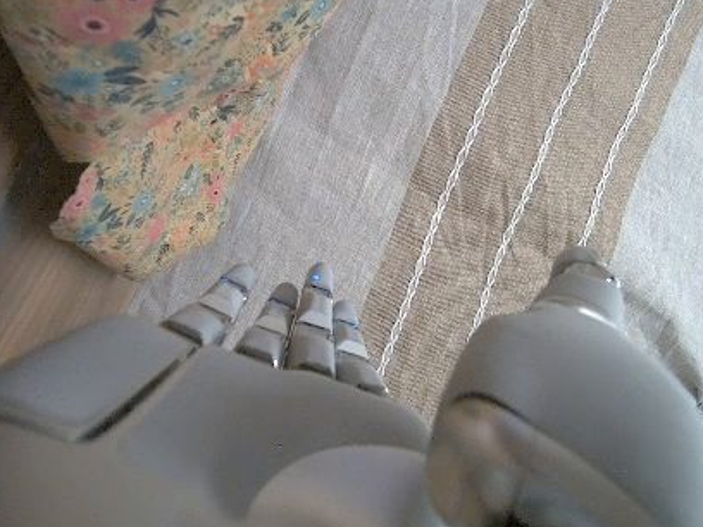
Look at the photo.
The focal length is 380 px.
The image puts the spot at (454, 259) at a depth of 533 mm.
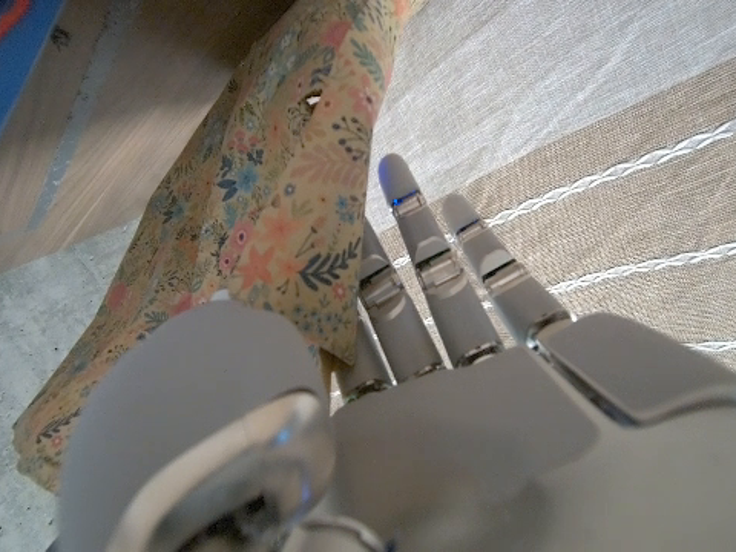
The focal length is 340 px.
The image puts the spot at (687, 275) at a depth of 357 mm.
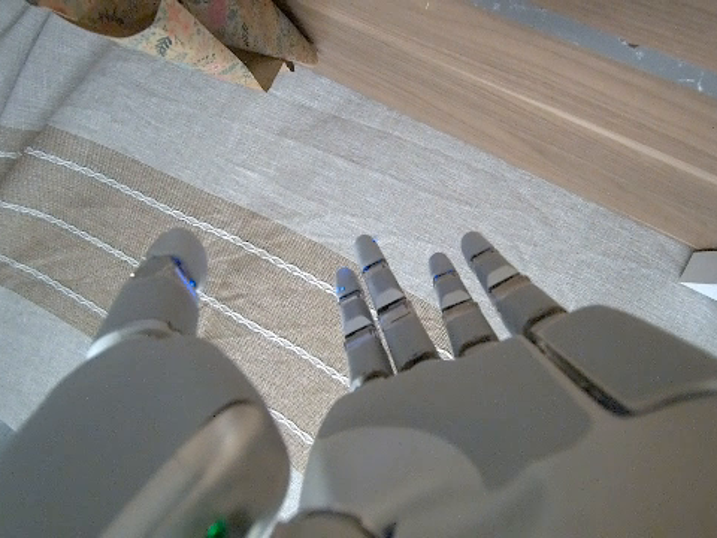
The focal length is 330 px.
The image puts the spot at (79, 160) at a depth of 668 mm.
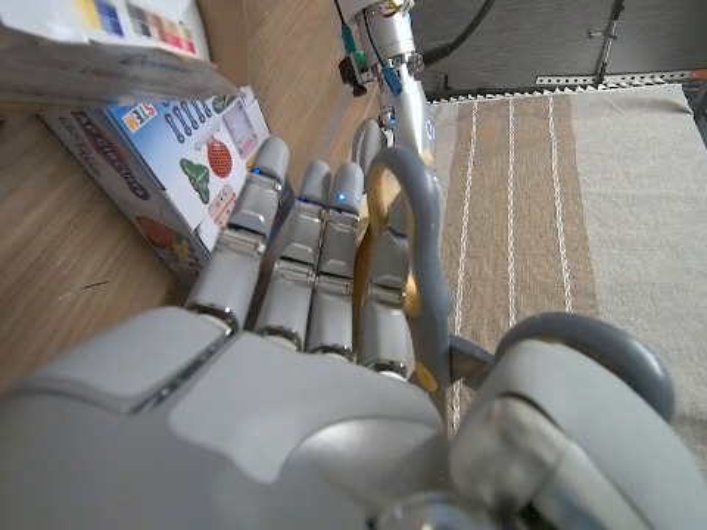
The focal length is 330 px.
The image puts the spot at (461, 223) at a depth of 803 mm.
